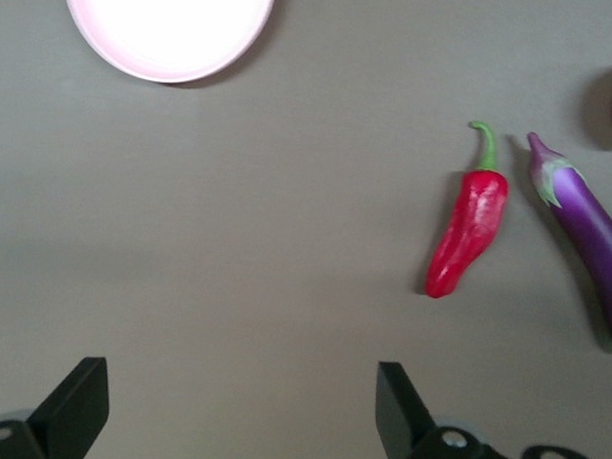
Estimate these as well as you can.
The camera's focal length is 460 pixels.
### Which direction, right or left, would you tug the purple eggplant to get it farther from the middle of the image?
Right

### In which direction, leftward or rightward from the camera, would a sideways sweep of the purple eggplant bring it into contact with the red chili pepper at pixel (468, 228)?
Leftward

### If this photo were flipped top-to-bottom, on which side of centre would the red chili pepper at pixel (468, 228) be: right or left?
Right

